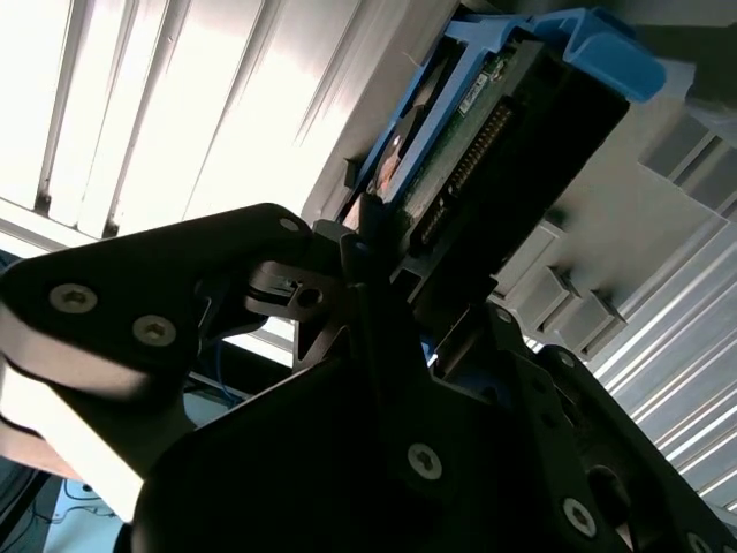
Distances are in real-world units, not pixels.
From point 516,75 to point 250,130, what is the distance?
17.7 centimetres

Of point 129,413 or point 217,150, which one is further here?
point 217,150

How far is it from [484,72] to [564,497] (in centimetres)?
11.0

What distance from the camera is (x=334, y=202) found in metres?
0.249

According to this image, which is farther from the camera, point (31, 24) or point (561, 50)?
point (31, 24)

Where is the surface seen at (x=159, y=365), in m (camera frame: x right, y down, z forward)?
(-0.031, 0.014, 0.067)

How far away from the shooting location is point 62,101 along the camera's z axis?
0.774 ft

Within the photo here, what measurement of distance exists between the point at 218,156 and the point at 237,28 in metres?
0.066

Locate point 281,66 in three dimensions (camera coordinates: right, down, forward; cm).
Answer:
(-4.3, -10.4, 22.7)

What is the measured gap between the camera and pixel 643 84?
87mm

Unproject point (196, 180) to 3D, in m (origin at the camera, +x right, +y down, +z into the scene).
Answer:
(-0.097, -0.053, 0.258)

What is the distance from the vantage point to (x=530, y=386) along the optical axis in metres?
0.092

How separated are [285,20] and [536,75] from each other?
0.164 metres

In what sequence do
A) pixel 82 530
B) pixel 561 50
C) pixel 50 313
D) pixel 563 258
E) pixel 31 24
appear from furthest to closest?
pixel 82 530, pixel 563 258, pixel 31 24, pixel 561 50, pixel 50 313

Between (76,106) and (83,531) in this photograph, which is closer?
(76,106)

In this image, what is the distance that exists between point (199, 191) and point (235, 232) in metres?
0.176

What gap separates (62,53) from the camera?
0.224m

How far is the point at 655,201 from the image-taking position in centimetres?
25.5

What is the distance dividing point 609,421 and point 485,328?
3.4 centimetres

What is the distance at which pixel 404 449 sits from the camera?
6.5 centimetres

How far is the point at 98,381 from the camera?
67 mm

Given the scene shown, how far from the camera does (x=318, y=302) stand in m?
0.114

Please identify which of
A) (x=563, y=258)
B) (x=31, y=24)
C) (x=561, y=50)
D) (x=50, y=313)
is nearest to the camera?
(x=50, y=313)
